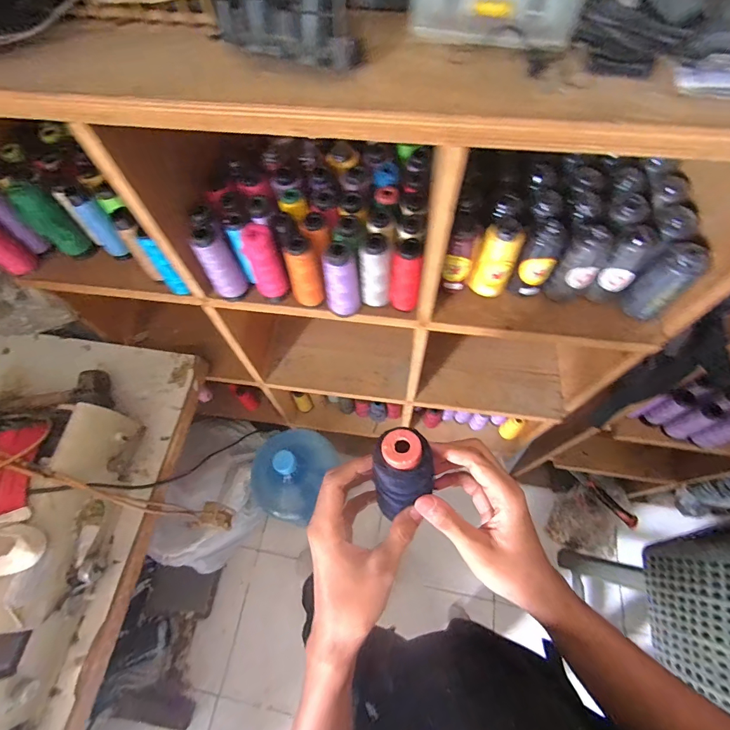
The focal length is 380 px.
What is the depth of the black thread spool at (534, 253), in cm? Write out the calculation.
Edges: (557, 219), (522, 295)
True size ≈ 11.3 cm
Size in the image = √((557 − 522)² + (295 − 219)²) = 84 px
Depth = focal length × true size ÷ size in the image = 380 × 11.3 ÷ 84 = 51.1 cm
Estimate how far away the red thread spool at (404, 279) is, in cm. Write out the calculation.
Edges: (410, 238), (401, 312)
True size ≈ 9.9 cm
Size in the image = √((410 − 401)² + (312 − 238)²) = 75 px
Depth = focal length × true size ÷ size in the image = 380 × 9.9 ÷ 75 = 50.2 cm
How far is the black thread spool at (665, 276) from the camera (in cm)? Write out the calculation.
Edges: (626, 315), (704, 243)
True size ≈ 13.4 cm
Size in the image = √((704 − 626)² + (315 − 243)²) = 106 px
Depth = focal length × true size ÷ size in the image = 380 × 13.4 ÷ 106 = 48.0 cm
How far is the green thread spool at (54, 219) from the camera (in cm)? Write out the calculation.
Edges: (12, 182), (82, 256)
True size ≈ 15.5 cm
Size in the image = √((82 − 12)² + (256 − 182)²) = 102 px
Depth = focal length × true size ÷ size in the image = 380 × 15.5 ÷ 102 = 57.7 cm
